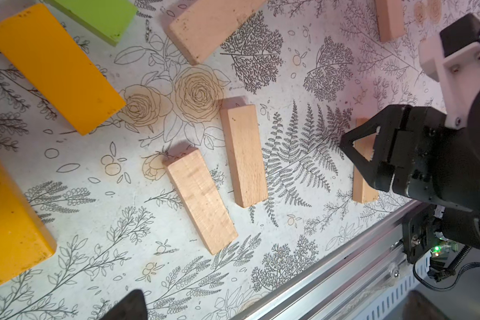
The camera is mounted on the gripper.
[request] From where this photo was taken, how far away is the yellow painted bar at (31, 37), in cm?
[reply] 13.7 cm, roughly.
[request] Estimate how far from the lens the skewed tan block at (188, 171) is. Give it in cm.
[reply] Around 18.9 cm.
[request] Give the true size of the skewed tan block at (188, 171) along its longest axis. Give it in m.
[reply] close to 0.073 m
